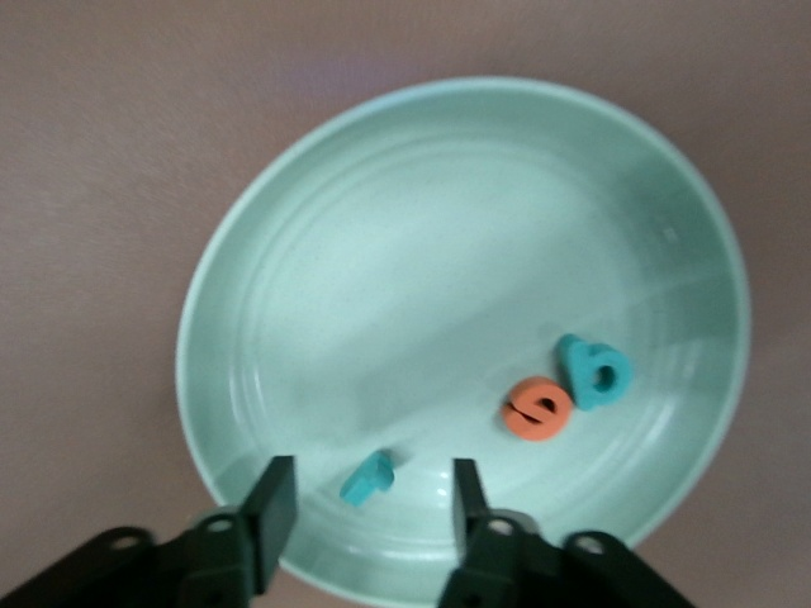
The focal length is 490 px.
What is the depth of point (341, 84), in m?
0.161
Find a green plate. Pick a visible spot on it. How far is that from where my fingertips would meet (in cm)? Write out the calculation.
Where the fingertips would meet: at (376, 484), depth ≈ 16.4 cm
Green plate: at (317, 229), depth ≈ 16.8 cm
Forward = object depth - fingertip depth = 16.8 - 16.4 = 0.4 cm
Right of the fingertips ≈ -2.0 cm
Down from the fingertips ≈ -8.6 cm
Straight-line distance = √(forward² + right² + down²) = √(0.4² + (-2.0)² + (-8.6)²) = 8.8 cm
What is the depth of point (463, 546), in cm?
12.0
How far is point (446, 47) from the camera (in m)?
0.161
